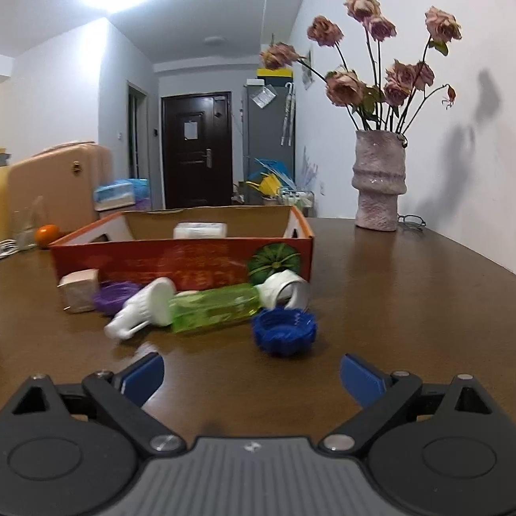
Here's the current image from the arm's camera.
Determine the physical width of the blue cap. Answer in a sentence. The estimated width of the blue cap is 52 mm.
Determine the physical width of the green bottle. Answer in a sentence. The estimated width of the green bottle is 36 mm.
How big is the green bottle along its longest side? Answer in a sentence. The overall length of the green bottle works out to 85 mm.
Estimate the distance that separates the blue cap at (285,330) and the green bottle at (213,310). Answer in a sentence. The segment joining the blue cap and the green bottle has a length of 69 mm.
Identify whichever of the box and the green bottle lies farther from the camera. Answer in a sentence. Measured from the camera, the farther of the box and the green bottle is the box.
